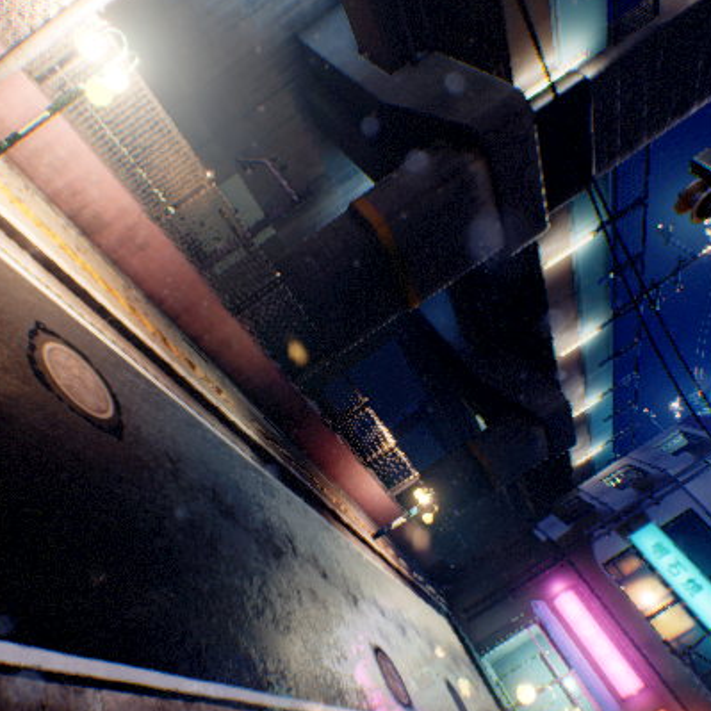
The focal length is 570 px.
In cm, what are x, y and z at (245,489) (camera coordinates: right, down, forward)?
(-189, 233, 951)

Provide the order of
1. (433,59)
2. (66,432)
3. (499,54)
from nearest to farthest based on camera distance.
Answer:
(66,432)
(499,54)
(433,59)

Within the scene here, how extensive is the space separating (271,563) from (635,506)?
22.3m

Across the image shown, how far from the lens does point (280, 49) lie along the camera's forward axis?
20366 mm

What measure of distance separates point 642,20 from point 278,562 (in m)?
15.2

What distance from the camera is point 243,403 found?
12.7 m

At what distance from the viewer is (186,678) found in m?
4.55

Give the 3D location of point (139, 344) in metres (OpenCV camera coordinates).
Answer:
(-3.40, -0.11, 9.06)

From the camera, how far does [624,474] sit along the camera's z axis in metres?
28.7

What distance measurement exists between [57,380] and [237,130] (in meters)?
17.2

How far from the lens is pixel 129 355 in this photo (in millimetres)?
8624

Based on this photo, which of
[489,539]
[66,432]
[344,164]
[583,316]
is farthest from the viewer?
[489,539]

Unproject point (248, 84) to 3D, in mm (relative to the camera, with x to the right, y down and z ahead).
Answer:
(-3605, -8885, 20544)

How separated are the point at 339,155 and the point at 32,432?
20.5 meters

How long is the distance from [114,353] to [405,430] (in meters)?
68.3

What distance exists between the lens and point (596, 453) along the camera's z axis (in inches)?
1204

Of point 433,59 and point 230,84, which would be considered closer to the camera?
point 433,59

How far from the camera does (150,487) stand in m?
6.35

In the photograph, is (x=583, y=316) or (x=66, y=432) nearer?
(x=66, y=432)

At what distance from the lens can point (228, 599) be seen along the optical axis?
20.5ft

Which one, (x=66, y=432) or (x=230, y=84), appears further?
(x=230, y=84)

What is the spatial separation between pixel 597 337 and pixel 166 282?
18.0 m

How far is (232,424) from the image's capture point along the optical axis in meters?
11.0
